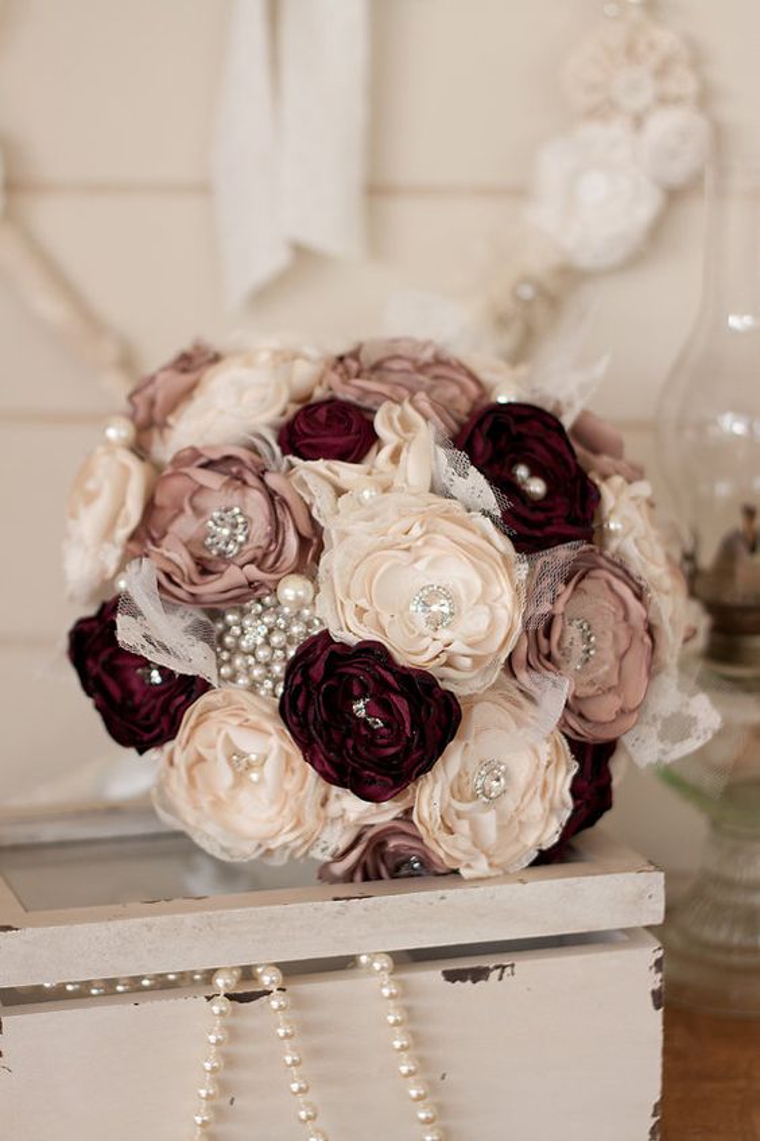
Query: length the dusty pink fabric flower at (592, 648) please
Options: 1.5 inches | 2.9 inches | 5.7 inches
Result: 2.9 inches
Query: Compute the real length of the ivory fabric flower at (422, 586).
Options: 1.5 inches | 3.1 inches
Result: 3.1 inches
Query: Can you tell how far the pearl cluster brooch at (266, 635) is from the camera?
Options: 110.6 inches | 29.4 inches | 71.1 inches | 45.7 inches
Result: 29.4 inches
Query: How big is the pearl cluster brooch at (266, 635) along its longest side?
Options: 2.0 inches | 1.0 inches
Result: 2.0 inches
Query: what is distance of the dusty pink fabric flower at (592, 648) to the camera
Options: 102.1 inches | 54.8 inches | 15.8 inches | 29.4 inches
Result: 29.4 inches
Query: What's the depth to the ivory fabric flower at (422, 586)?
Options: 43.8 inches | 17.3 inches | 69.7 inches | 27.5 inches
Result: 27.5 inches
